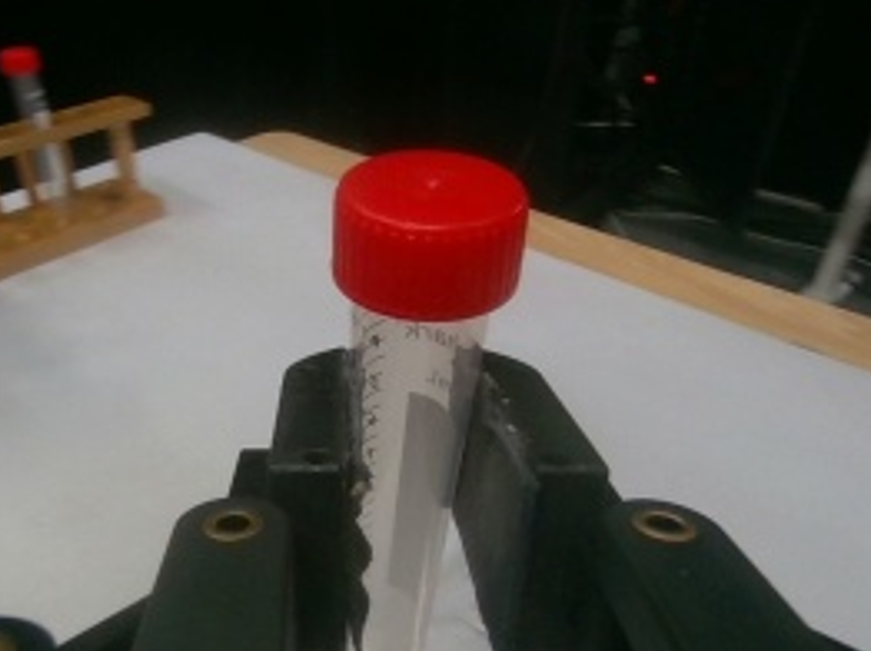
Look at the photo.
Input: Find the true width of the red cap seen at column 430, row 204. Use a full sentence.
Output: The red cap seen at column 430, row 204 measures 0.7in across.
